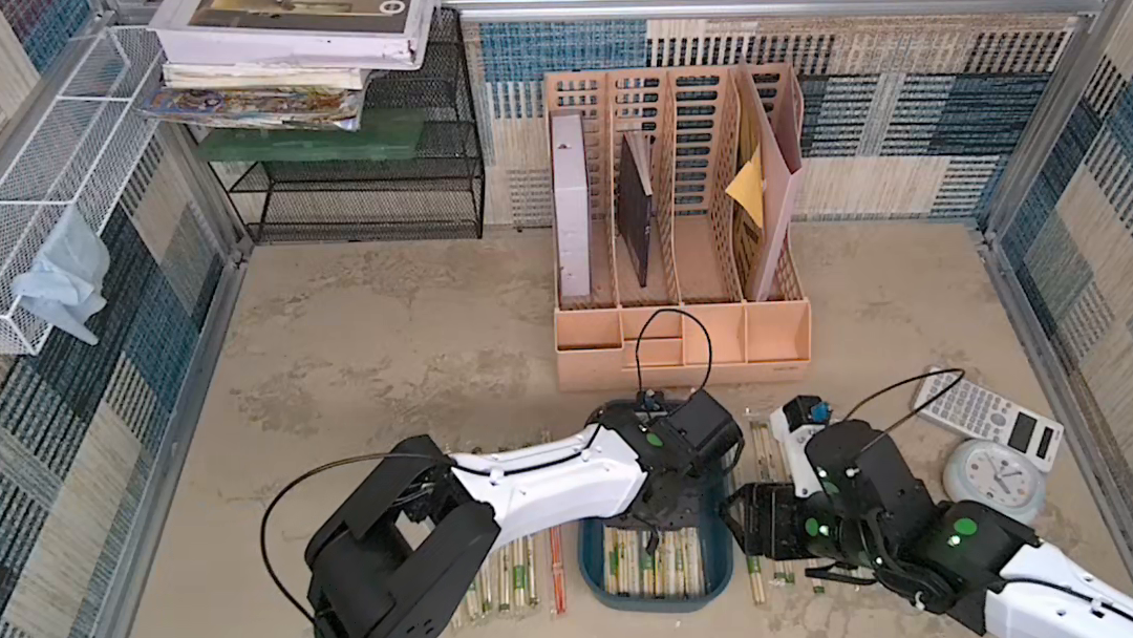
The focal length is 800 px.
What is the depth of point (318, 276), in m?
1.192
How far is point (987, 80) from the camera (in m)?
1.085
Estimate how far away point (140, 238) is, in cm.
103.1
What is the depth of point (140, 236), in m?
1.031
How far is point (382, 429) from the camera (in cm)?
101.8
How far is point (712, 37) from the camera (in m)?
1.034
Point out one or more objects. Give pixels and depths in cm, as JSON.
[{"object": "white box in organizer", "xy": [569, 133], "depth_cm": 105.8}, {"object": "yellow paper in organizer", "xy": [746, 188], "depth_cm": 90.3}, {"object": "crumpled white tissue", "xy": [62, 286], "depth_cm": 67.3}, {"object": "large white book", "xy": [315, 8], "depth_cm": 85.0}, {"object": "black wire mesh shelf", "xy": [439, 195], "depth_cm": 122.1}, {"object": "stack of colourful magazines", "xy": [254, 97], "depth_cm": 84.3}]
